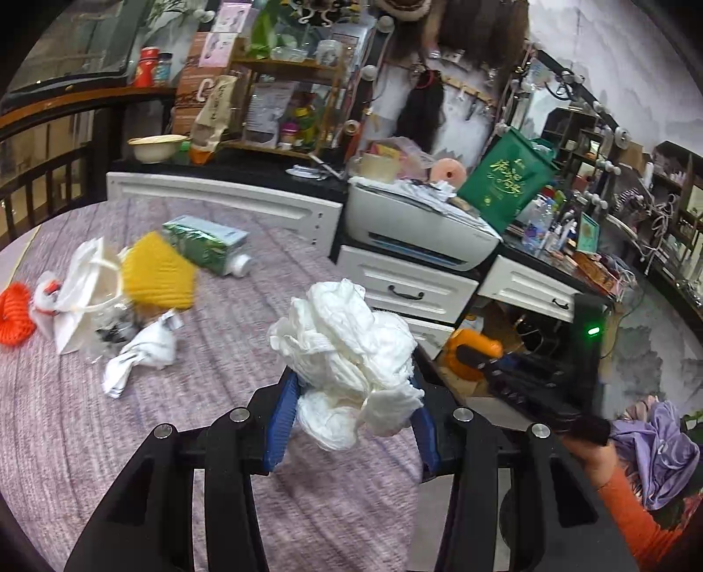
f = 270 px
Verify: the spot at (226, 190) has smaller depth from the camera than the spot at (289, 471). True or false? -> False
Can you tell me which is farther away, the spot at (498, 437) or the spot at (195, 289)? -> spot at (195, 289)
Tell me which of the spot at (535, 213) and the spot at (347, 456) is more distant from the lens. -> spot at (535, 213)
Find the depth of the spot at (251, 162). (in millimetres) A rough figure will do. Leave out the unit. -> 675
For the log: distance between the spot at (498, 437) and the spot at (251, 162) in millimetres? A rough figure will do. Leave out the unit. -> 818
